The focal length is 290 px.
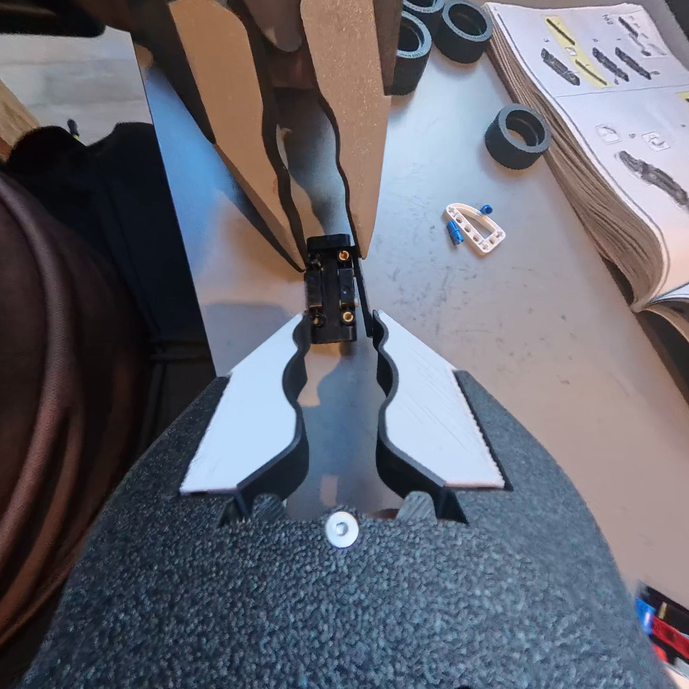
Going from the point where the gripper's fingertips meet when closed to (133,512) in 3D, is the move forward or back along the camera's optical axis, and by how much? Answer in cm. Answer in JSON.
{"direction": "back", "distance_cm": 9.5}

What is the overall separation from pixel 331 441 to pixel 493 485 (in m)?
0.092

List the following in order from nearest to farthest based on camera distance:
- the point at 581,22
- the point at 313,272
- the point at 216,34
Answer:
the point at 216,34
the point at 313,272
the point at 581,22

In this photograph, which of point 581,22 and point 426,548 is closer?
point 426,548

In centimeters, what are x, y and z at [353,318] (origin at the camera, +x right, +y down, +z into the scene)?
(0.4, -1.3, 14.6)

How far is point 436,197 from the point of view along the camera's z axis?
0.190 metres

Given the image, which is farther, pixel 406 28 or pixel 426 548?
pixel 406 28

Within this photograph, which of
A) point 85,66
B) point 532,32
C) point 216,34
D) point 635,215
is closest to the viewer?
point 216,34

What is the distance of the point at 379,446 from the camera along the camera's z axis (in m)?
0.077

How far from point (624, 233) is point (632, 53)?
20.2 centimetres

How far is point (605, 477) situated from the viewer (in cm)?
16.7

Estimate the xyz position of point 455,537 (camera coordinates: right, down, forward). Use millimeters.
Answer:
(20, 34, 51)

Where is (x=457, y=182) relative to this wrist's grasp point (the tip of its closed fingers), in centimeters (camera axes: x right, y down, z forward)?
(7.7, -9.6, 4.3)

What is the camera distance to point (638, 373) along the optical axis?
0.615ft

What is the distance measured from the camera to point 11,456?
123mm

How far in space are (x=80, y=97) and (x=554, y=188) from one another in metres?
1.340

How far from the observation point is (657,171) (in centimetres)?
19.3

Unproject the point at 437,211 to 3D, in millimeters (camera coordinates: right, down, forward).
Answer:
(60, -87, 188)

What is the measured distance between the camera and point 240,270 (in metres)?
0.156

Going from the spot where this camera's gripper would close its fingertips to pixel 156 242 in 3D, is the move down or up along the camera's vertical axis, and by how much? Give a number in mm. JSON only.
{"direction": "up", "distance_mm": 70}

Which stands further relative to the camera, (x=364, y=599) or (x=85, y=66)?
(x=85, y=66)

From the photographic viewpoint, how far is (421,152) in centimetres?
19.6

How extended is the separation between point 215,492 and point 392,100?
254 mm

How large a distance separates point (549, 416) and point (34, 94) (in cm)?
148.2

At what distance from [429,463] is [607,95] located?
317mm

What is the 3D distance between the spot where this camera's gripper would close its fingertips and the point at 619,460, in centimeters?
18.4

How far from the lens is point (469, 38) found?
0.208 metres
